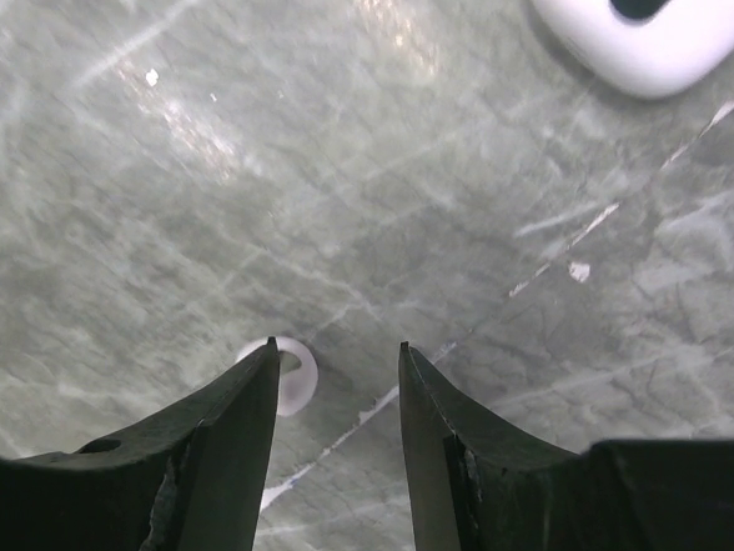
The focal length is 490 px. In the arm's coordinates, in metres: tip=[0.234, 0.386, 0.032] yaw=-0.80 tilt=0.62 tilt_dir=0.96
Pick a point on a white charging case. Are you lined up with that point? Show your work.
White charging case: pixel (650, 46)
Going straight down, the gripper lands at: (345, 339)
Offset right in the picture ≈ 0.076 m
Offset up in the picture ≈ 0.082 m
Picture right, in the arm's axes = (cos(yaw), sin(yaw)) = (cos(-0.80), sin(-0.80)) = (0.697, -0.717)
Picture up, in the arm's axes = (-sin(yaw), cos(yaw)) = (0.717, 0.697)
Move = offset right · picture right + offset up · picture up = 0.076 · (0.697, -0.717) + 0.082 · (0.717, 0.697) = (0.112, 0.003) m
Target = tip + move = (0.234, 0.386) + (0.112, 0.003) = (0.346, 0.389) m
Distance to move = √(0.112² + 0.003²) = 0.112 m
Lined up (within 0.02 m)? 0.112 ≥ 0.02, so no
